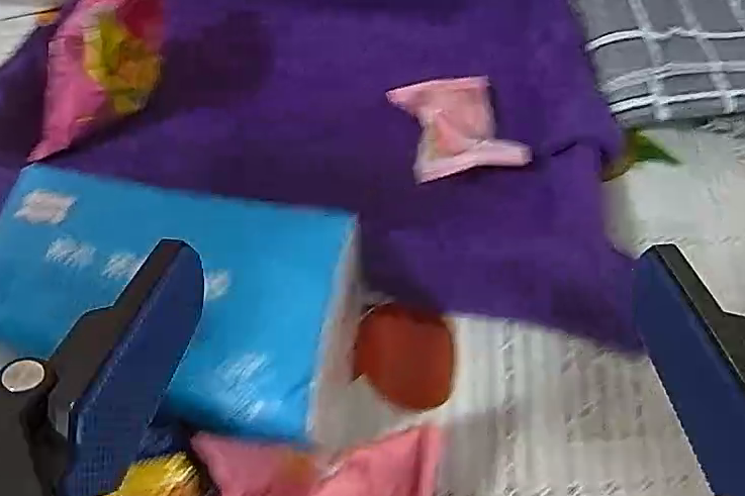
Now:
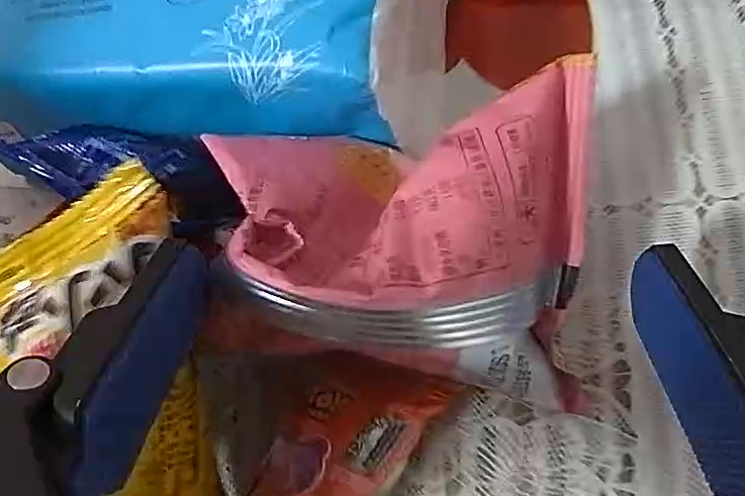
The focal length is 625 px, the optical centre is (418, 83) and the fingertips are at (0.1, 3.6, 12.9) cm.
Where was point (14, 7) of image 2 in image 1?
[37, 288]
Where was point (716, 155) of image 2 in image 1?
[527, 465]
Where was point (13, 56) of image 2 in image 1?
[37, 332]
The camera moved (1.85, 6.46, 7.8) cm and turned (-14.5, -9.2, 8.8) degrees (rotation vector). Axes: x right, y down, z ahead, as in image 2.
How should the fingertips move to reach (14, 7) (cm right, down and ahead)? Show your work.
Same point in image 1: (37, 288)
Lens distortion: noticeable, but triangulation still works here
Corrected for the turn = (37, 288) rotated by (14.5, 9.2, -8.8) degrees = (199, 156)
Shift in x = 199 − 14 = 185 px
Pixels from centre = 199 − 418 = -219 px
Depth = (focal length × move right − pixels from centre × move ahead) ÷ shift = (625 × 1.85 − (-219) × 7.8) ÷ 185 = (1156.25 − (-1708.2)) ÷ 185 = 2864.45 ÷ 185 = 15.5 cm
Right of the camera ≈ -11.9 cm
Down from the camera ≈ -2.2 cm
Offset = (right, down, depth) − fingertips = (-11.9, -2.2, 15.5) − (0.1, 3.6, 12.9) = (-12.0, -5.8, 2.6) cm
Between the fingers? no
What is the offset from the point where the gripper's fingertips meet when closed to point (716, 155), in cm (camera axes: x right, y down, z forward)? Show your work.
Same point in image 1: (527, 465)
Lens distortion: too large to triangulate
Depth ≈ 15.1 cm
Right of the camera ≈ 7.9 cm
Down from the camera ≈ 1.9 cm
Offset = (right, down, depth) − fingertips = (7.9, 1.9, 15.1) − (0.1, 3.6, 12.9) = (7.8, -1.7, 2.2) cm
Between the fingers? no
